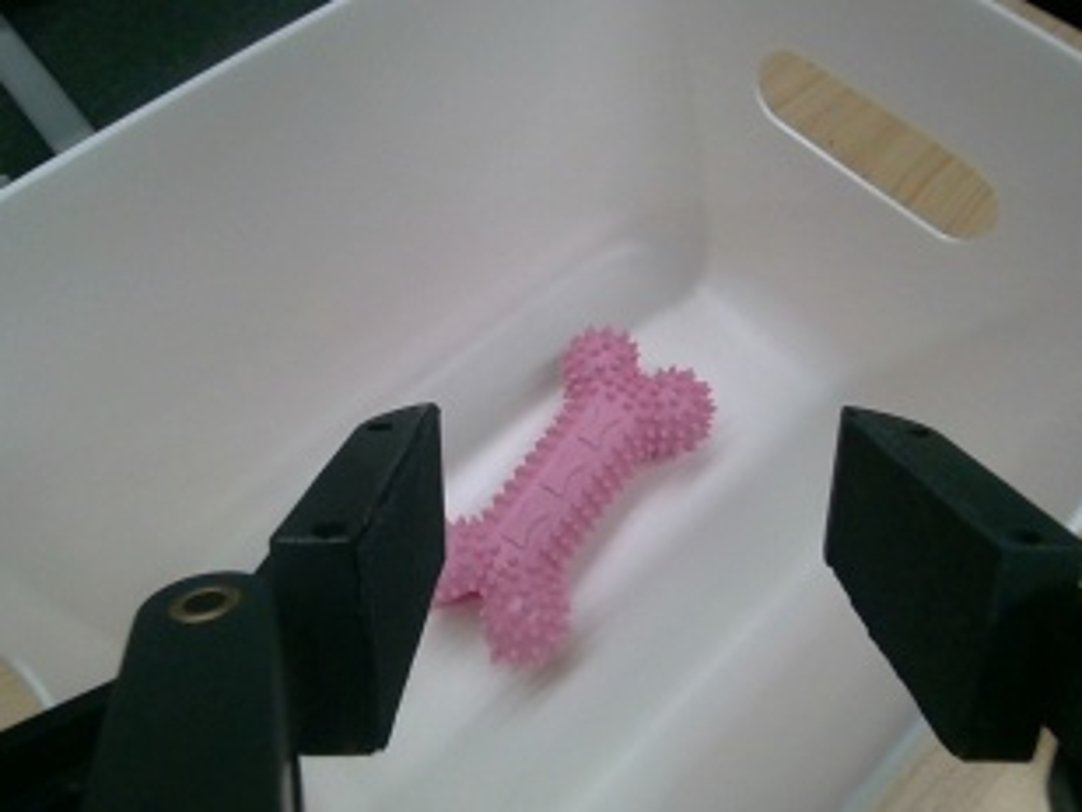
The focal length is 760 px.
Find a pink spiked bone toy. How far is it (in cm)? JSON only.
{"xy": [632, 418], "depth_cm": 25.7}
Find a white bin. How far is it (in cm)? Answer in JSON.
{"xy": [456, 180], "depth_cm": 24.4}
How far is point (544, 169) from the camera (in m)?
0.268
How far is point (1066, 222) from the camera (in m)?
0.191
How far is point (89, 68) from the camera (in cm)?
131.7
